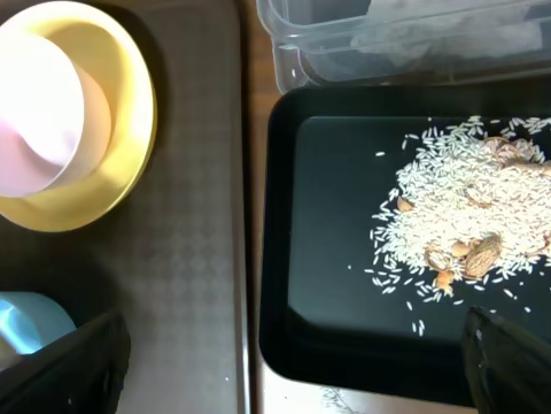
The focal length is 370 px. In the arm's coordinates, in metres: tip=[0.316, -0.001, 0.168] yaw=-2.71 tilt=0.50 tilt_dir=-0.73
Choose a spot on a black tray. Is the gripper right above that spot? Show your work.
Black tray: pixel (315, 230)
Where the gripper would land: (341, 261)
Offset right in the image ≈ -0.019 m
Offset up in the image ≈ 0.022 m
Image right, in the arm's axes = (cos(yaw), sin(yaw)) = (cos(-2.71), sin(-2.71)) = (-0.908, -0.418)
Image up, in the arm's axes = (-sin(yaw), cos(yaw)) = (0.418, -0.908)
Move = offset right × image right + offset up × image up = -0.019 × (-0.908, -0.418) + 0.022 × (0.418, -0.908) = (0.026, -0.012) m
Target = tip + move = (0.316, -0.001) + (0.026, -0.012) = (0.342, -0.013) m
Distance to move = √(0.026² + (-0.012)²) = 0.029 m
Lined up (within 0.02 m)? 0.029 ≥ 0.02, so no
